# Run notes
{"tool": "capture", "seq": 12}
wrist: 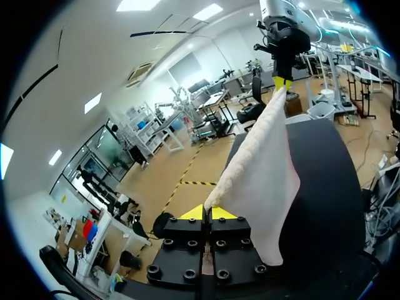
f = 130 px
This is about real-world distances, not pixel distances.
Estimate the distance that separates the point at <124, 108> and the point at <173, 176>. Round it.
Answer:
3.2 m.
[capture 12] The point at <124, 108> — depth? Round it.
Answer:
3.7 m.
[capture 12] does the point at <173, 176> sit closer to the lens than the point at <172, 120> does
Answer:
Yes.
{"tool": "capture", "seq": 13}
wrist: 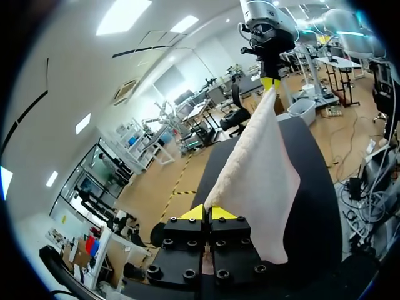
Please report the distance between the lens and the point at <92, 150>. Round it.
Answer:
3.9 m.
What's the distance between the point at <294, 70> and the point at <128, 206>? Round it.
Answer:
6.7 m.
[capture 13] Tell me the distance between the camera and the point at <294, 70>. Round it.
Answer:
2.9 m.
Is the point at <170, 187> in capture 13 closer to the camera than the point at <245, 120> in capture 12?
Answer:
No.
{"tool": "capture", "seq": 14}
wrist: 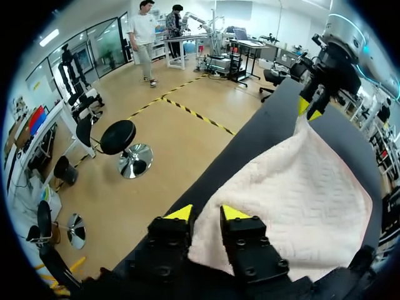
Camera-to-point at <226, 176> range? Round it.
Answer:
0.2 m.
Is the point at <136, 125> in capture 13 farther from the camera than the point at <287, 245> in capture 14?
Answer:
Yes.
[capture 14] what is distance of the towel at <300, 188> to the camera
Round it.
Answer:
0.2 m.
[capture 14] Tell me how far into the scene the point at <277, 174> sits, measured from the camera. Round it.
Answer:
0.2 m.
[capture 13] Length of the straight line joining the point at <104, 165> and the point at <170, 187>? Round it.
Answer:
3.8 m.
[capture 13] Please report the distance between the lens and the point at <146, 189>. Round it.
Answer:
3.2 m.
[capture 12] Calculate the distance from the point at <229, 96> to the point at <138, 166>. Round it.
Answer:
4.1 m.
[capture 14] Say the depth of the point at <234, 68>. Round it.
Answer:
2.0 m.
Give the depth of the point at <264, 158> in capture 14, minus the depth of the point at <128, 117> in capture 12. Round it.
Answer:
-3.7 m.
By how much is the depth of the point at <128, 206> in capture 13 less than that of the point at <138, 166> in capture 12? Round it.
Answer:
1.2 m.
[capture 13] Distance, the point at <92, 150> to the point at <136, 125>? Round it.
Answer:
2.2 m.
